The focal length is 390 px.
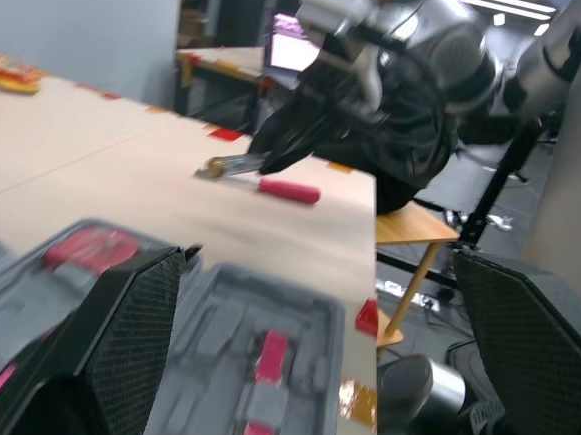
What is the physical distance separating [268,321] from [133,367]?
0.241 metres

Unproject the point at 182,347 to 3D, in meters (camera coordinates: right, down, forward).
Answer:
(-0.072, 0.087, 0.262)

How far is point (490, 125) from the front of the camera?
0.437 m

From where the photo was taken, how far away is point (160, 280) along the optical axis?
0.085m

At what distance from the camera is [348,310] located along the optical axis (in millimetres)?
373

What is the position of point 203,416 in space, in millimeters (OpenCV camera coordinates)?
(-50, 116, 225)

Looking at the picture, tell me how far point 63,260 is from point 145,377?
269mm

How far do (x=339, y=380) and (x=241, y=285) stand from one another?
113 millimetres

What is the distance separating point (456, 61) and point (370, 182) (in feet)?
1.103

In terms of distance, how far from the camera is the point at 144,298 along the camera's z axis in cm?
7.5

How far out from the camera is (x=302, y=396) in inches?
10.11

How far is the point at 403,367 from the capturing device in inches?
16.96

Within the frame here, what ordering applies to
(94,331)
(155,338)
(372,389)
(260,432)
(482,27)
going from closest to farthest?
(94,331) < (155,338) < (260,432) < (372,389) < (482,27)

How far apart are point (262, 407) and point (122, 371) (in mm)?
192

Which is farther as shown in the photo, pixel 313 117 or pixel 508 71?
pixel 508 71

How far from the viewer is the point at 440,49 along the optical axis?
36.9 centimetres

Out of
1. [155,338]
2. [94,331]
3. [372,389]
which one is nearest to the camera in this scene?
[94,331]

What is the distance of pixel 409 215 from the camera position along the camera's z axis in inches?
46.08

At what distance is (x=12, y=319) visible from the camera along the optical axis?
0.819 feet

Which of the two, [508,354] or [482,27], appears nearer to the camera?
[508,354]

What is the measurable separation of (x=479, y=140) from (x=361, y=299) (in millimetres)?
235

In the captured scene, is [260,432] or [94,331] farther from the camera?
[260,432]

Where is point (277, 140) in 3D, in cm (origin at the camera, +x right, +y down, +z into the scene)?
(-1.1, -6.6, 34.2)
